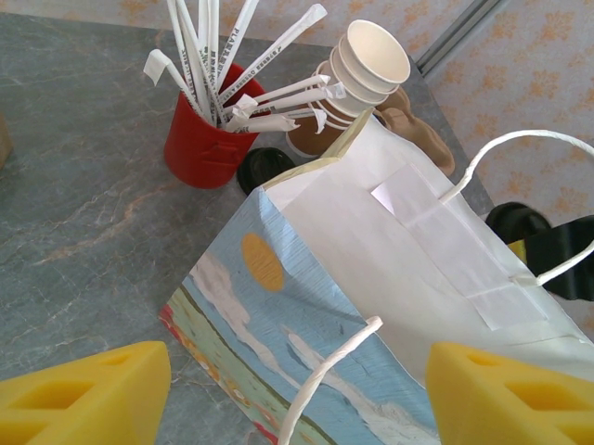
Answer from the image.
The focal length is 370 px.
Is the closest approach of the TCP's axis to the red cup within 4 centimetres? Reply YES or NO.
NO
State the distance between the gripper fingertips and the bag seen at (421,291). (Unit: cm) Roughly is fine. Just the number.
18
From this vantage point, how far off is the red cup in cm? Roughly is fine. Just the number.
38
